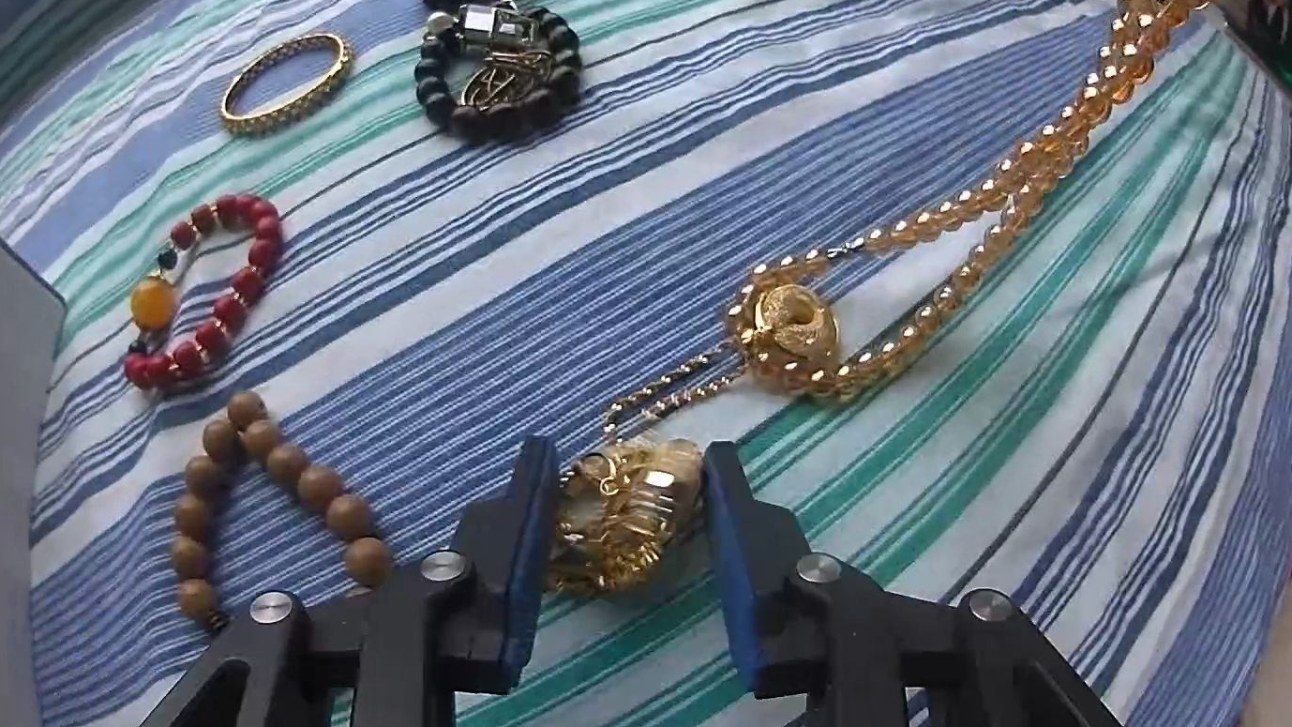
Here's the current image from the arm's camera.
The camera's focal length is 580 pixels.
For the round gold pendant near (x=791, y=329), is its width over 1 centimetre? yep
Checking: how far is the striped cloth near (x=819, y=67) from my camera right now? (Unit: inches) 7.9 inches
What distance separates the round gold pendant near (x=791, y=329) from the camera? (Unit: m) 0.137 metres
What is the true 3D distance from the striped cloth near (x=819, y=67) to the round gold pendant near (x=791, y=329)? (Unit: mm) 123 millimetres
